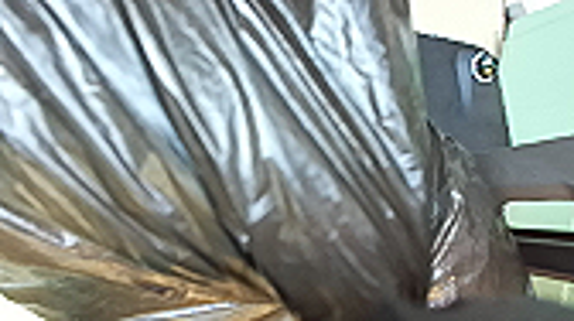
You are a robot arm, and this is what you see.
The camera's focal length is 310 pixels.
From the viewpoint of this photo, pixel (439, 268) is 0.138 meters away.
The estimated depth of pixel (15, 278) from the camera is 0.138 meters.
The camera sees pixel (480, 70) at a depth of 0.568 meters.
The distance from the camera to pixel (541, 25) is 0.779 meters.
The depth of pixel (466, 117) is 0.553 meters.
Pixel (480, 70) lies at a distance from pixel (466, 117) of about 0.097 meters.
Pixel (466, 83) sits 0.563 meters from the camera.
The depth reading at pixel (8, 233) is 0.119 meters.
